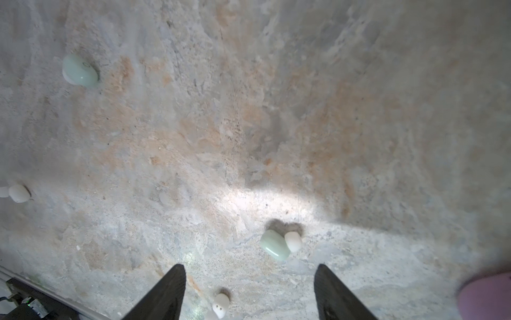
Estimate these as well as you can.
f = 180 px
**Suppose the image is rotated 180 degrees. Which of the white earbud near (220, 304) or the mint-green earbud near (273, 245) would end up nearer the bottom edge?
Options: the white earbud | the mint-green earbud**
the mint-green earbud

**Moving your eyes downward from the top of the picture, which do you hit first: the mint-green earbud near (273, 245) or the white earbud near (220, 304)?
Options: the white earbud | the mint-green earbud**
the mint-green earbud

